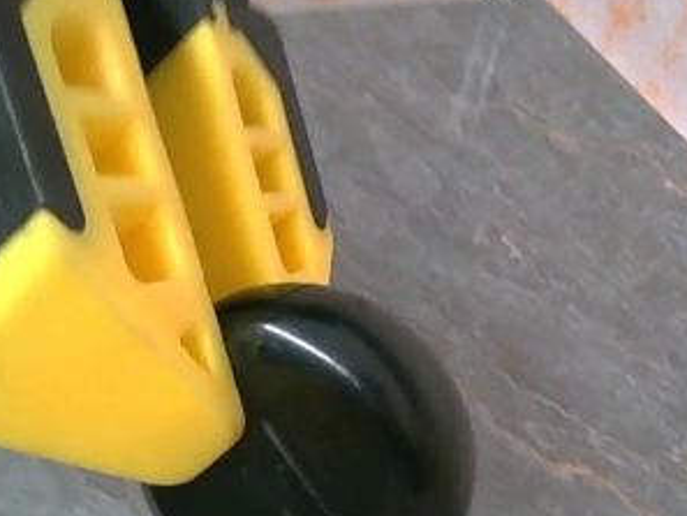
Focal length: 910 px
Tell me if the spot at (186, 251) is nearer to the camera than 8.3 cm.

no

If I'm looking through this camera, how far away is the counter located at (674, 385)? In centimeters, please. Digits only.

52.0

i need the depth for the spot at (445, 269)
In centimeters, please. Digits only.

56.1

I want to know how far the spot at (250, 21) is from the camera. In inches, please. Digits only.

6.2

